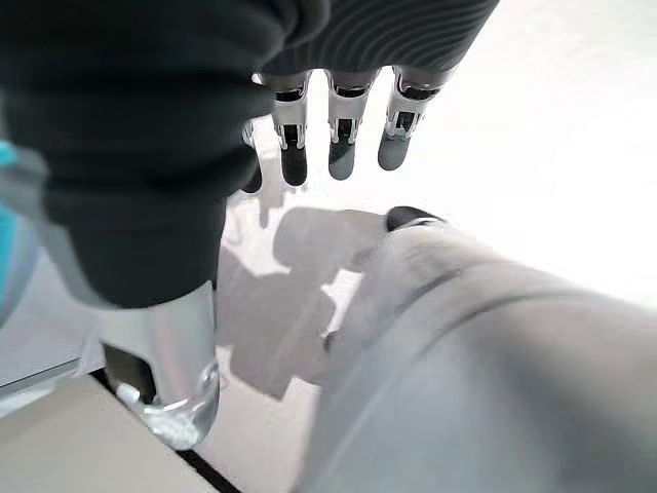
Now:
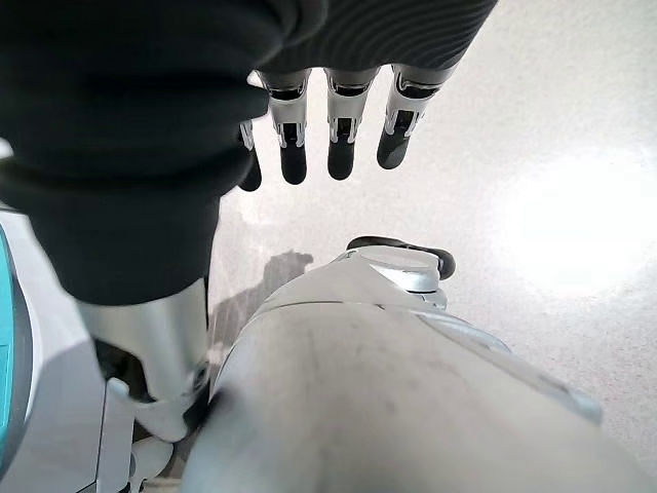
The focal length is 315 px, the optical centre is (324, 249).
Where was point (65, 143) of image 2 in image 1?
on the gripper
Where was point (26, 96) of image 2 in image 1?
on the gripper
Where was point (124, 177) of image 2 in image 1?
on the gripper
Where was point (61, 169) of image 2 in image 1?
on the gripper
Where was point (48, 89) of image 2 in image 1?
on the gripper
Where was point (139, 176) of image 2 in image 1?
on the gripper
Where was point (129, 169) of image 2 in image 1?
on the gripper
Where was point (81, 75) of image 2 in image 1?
on the gripper
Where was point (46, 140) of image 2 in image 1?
on the gripper
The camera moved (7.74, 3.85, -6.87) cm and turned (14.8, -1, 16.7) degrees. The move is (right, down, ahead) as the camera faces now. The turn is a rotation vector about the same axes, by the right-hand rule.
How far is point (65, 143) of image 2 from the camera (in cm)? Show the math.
In image 1: it moves with the camera, so can't triangulate
Depth by eye: about 4.3 cm
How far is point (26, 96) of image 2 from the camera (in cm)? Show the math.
In image 1: it moves with the camera, so can't triangulate
Depth by eye: about 4.0 cm
